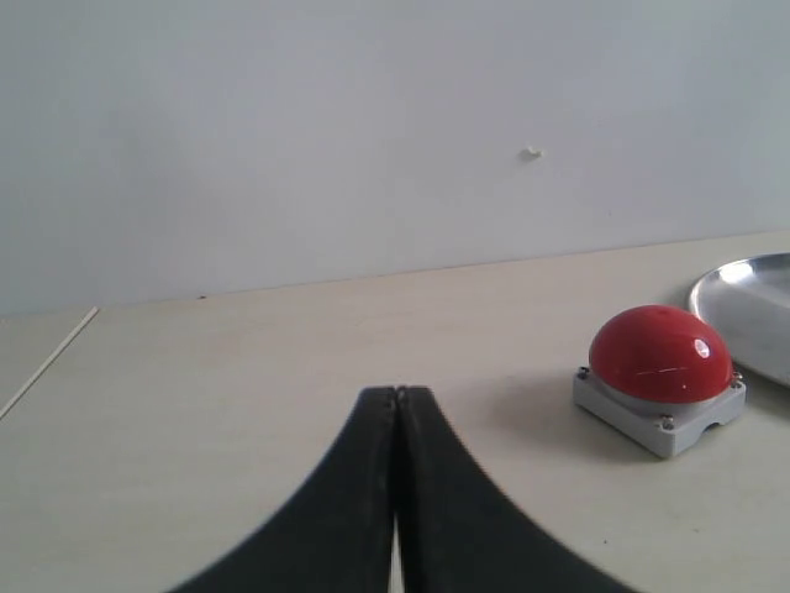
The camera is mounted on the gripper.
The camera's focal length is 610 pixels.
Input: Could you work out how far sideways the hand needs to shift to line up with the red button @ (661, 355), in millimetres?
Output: 173 millimetres to the right.
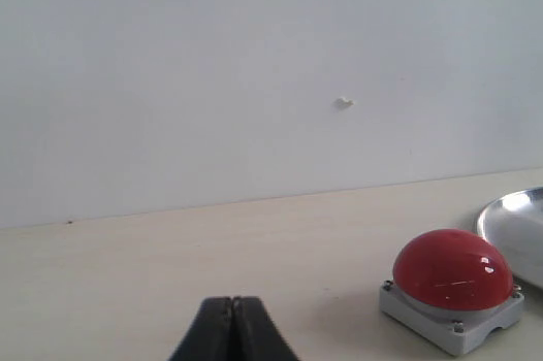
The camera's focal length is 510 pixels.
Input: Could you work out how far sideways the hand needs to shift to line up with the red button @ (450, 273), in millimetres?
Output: 171 millimetres to the right.
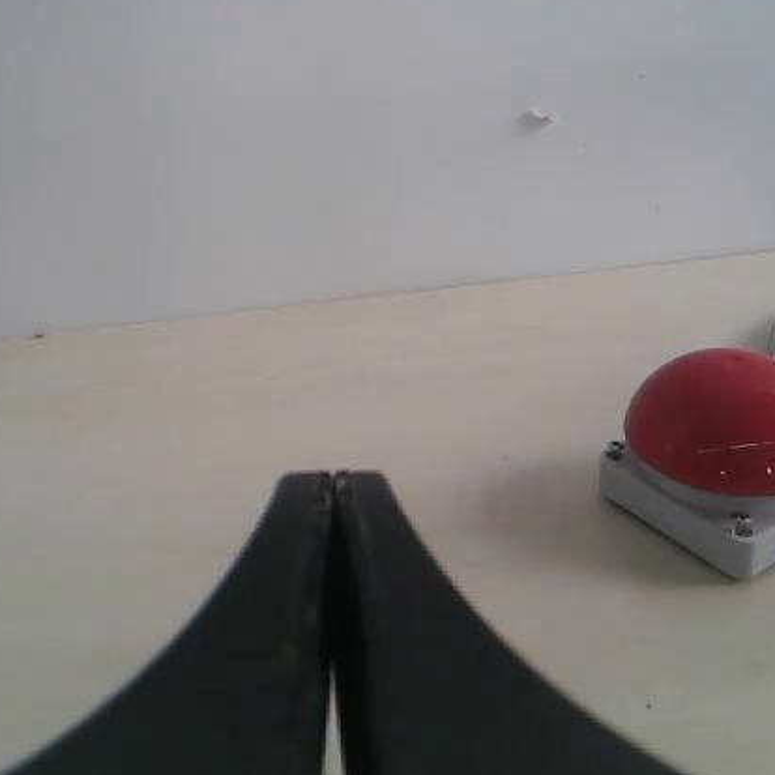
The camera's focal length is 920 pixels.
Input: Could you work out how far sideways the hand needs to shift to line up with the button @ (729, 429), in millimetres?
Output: 171 millimetres to the right.
